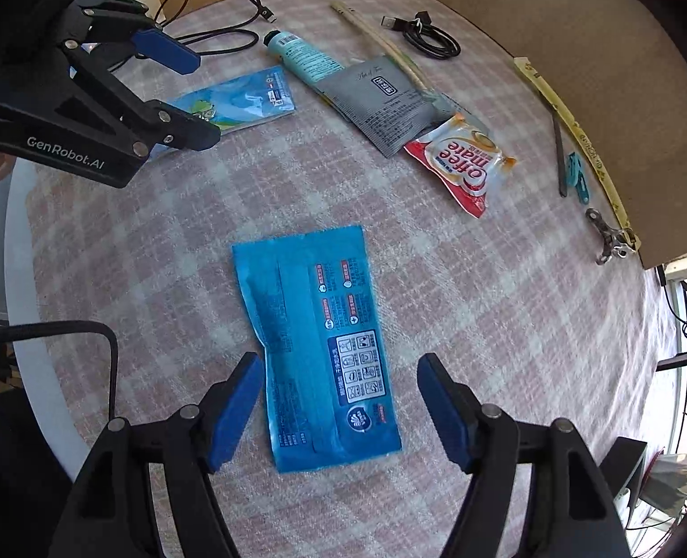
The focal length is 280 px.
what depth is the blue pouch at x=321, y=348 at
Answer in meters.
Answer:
Looking through the camera, the blue pouch at x=321, y=348 is about 0.129 m away.
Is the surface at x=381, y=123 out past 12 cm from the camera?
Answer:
yes
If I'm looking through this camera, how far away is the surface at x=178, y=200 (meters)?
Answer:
In camera coordinates, the surface at x=178, y=200 has a depth of 0.138 m.
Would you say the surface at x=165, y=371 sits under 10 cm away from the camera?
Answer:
no
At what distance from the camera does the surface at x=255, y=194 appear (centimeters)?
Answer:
Seen from the camera, the surface at x=255, y=194 lies at a depth of 14.4 cm.
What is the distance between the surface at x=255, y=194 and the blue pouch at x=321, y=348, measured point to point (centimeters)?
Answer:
The 3D distance between the surface at x=255, y=194 and the blue pouch at x=321, y=348 comes to 9.1 cm.
